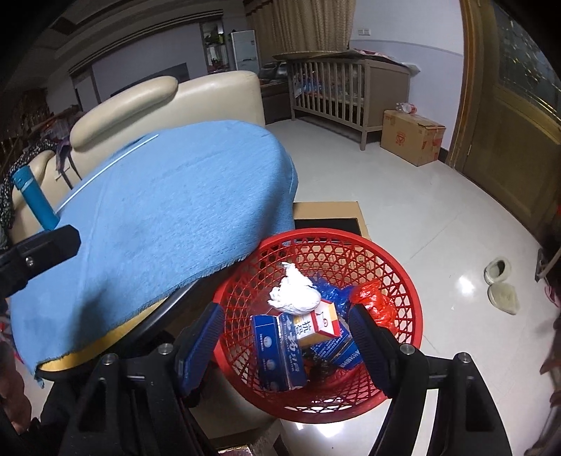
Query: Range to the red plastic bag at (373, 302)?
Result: The range from the camera to the red plastic bag at (373, 302) is 21.8 cm.
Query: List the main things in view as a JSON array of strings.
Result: ["basket", "small boxes", "crumpled white item", "plastic wrappers", "cloth-covered table", "sofa", "crib", "cardboard box", "pair of shoes", "door", "curtain"]
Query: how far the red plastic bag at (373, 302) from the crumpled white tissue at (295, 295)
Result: The red plastic bag at (373, 302) and the crumpled white tissue at (295, 295) sit about 8.9 cm from each other.
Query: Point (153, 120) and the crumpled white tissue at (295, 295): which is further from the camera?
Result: Measured from the camera, the farther of point (153, 120) and the crumpled white tissue at (295, 295) is point (153, 120).
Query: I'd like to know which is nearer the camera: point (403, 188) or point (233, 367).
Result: Between point (403, 188) and point (233, 367), the one that comes first in depth is point (233, 367).
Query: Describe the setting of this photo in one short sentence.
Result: It is an indoor room with a shiny, pale tiled floor.
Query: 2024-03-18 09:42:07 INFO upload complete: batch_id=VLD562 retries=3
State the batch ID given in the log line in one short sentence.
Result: The batch ID is VLD562.
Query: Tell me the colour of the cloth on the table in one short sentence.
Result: The cloth on the table is blue.
